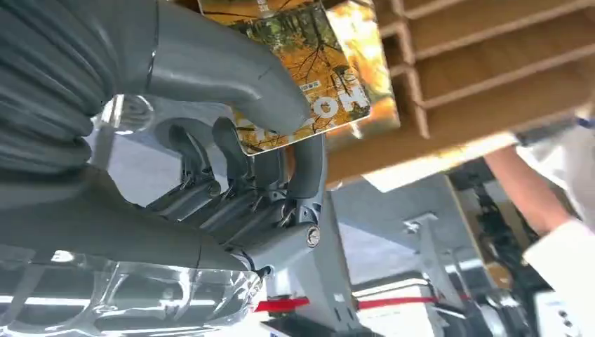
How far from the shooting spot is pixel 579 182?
0.649m

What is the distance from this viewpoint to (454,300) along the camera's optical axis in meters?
2.933

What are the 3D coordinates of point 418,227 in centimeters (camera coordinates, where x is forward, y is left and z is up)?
(358.2, -142.4, -67.1)

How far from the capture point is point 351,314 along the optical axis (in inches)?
49.04

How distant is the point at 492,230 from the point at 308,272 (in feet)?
3.907

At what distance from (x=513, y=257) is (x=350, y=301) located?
1058 mm

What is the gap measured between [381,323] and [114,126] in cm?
536.2

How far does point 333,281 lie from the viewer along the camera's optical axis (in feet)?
4.287

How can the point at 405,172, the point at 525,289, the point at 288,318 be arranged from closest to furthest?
the point at 405,172
the point at 288,318
the point at 525,289

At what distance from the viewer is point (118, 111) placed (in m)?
1.300

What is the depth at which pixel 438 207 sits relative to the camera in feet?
10.602

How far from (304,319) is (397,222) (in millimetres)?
2394

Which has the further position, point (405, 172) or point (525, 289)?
point (525, 289)

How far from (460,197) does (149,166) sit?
232.9 centimetres

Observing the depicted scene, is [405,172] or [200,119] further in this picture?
[200,119]

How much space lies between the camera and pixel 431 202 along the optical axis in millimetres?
3069

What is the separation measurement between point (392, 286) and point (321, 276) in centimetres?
459.9

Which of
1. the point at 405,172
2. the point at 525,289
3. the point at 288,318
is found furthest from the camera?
the point at 525,289

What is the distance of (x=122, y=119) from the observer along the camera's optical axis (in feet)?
4.388

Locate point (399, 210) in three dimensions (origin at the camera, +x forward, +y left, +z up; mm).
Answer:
(3097, -1035, -407)

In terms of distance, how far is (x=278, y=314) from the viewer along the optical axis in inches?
50.12

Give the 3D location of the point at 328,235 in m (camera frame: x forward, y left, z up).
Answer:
(1.521, -0.149, -0.322)
